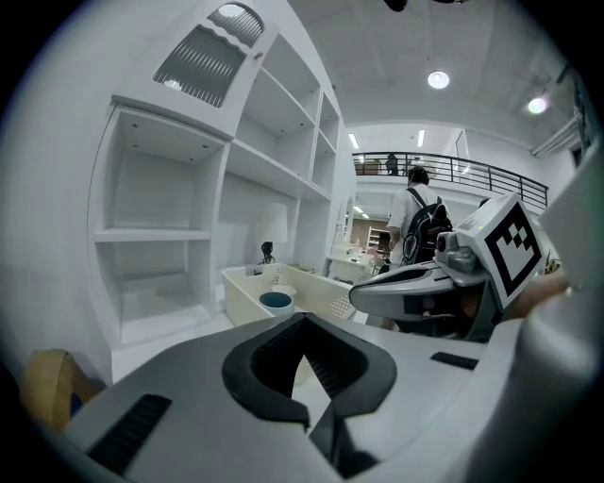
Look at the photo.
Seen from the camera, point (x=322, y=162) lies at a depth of 0.89 meters.
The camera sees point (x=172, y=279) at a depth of 0.41 meters.
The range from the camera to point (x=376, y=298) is 0.12 meters.
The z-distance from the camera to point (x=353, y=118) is 3.47 meters.
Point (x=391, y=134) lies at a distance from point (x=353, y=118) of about 1.38 meters.
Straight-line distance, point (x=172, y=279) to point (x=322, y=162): 1.04 meters.
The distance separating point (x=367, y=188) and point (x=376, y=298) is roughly 4.71 meters.
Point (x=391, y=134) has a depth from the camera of 3.58 meters.
